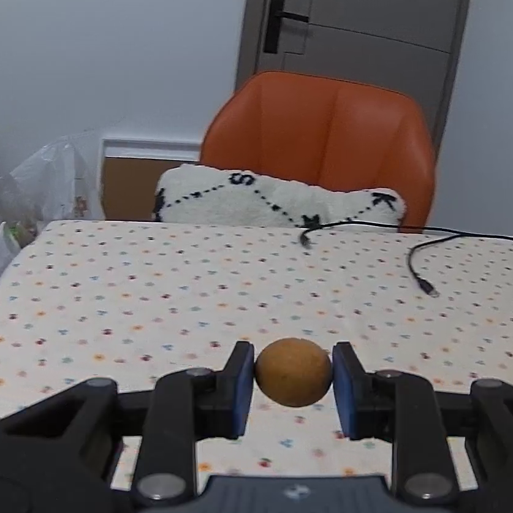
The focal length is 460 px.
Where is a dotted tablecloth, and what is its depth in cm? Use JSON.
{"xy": [179, 289], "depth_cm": 41.7}
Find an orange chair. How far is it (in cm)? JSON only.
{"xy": [320, 142], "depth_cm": 95.3}
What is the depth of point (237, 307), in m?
0.406
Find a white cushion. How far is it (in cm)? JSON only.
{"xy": [277, 200], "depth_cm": 85.2}
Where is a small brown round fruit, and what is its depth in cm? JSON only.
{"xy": [293, 372], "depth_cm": 13.0}
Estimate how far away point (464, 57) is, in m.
1.669
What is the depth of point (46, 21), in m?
1.361
